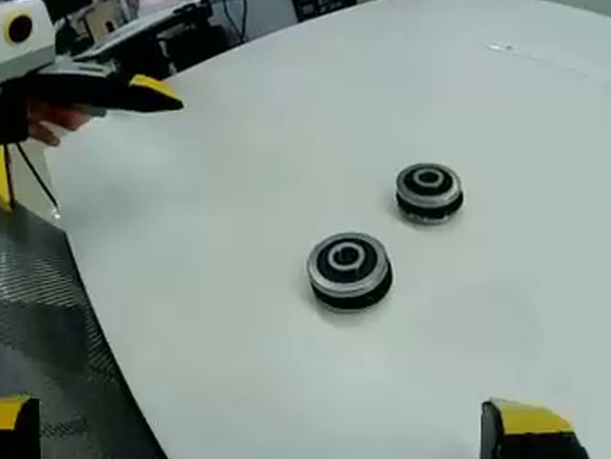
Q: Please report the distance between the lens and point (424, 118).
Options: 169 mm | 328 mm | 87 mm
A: 328 mm
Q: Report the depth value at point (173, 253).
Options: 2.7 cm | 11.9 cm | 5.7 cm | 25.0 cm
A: 25.0 cm
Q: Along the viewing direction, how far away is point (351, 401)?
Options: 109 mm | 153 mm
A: 153 mm
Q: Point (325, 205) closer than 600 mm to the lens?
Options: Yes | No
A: Yes
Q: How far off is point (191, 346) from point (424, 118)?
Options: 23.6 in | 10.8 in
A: 10.8 in
